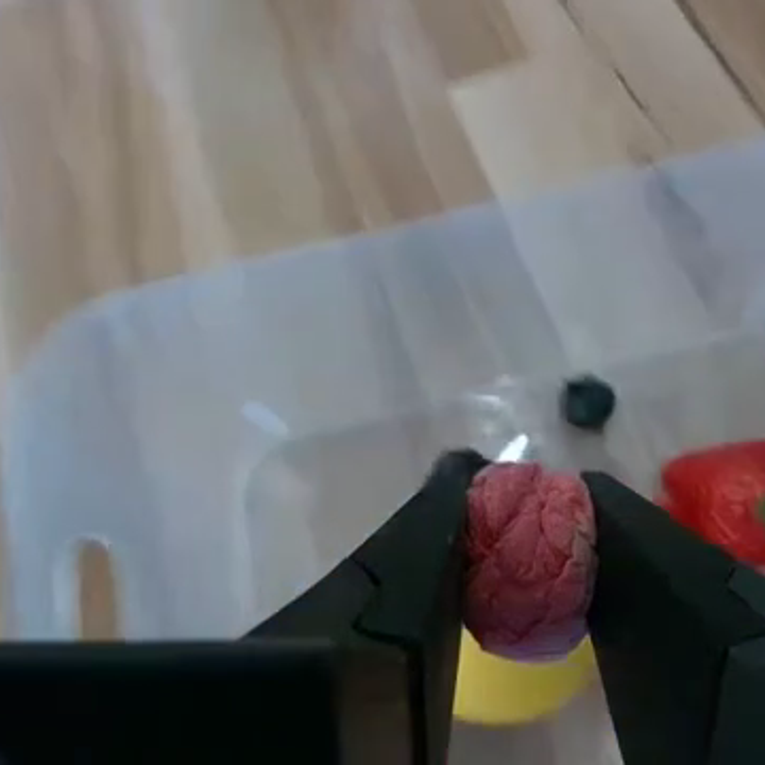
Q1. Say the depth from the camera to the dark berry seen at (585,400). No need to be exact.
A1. Roughly 18cm.

